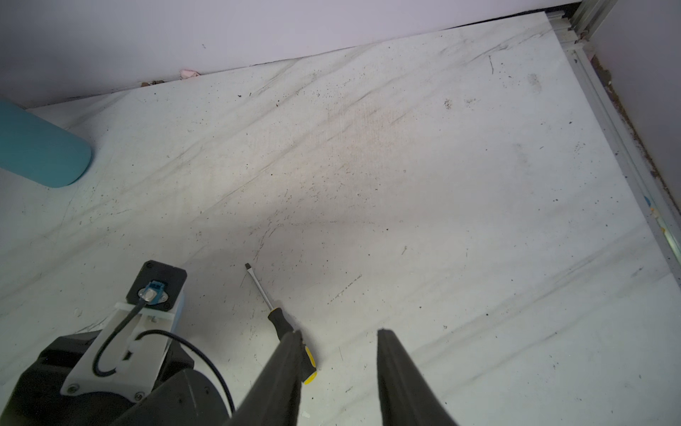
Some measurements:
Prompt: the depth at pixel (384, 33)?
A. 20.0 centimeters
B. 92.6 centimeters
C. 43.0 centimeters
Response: C. 43.0 centimeters

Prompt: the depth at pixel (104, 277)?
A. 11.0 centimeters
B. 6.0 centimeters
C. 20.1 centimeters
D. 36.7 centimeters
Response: D. 36.7 centimeters

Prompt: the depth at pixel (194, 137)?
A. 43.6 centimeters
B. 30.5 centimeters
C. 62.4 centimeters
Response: A. 43.6 centimeters

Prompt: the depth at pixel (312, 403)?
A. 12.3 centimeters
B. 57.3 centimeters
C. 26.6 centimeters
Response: C. 26.6 centimeters

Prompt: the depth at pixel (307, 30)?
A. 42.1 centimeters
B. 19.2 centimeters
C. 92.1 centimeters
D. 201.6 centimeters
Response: A. 42.1 centimeters

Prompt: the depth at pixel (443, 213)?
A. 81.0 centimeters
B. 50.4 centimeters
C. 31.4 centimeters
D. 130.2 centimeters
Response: C. 31.4 centimeters

